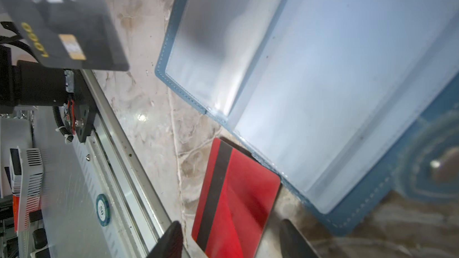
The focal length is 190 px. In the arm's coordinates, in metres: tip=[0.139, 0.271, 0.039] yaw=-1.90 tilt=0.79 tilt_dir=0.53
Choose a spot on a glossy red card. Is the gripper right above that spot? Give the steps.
Glossy red card: pixel (236, 203)
Where the gripper would land: (257, 212)
Gap right in the image ≈ -0.016 m
Gap up in the image ≈ 0.002 m
Image right, in the arm's axes = (cos(yaw), sin(yaw)) = (cos(-1.90), sin(-1.90)) = (-0.323, -0.946)
Image up, in the arm's axes = (-sin(yaw), cos(yaw)) = (0.946, -0.323)
Move = gap right × image right + gap up × image up = -0.016 × (-0.323, -0.946) + 0.002 × (0.946, -0.323) = (0.007, 0.014) m
Target = tip + move = (0.139, 0.271) + (0.007, 0.014) = (0.146, 0.285) m
Length of the move = √(0.007² + 0.014²) = 0.016 m
Lined up (within 0.02 m)? 0.016 < 0.02, so yes
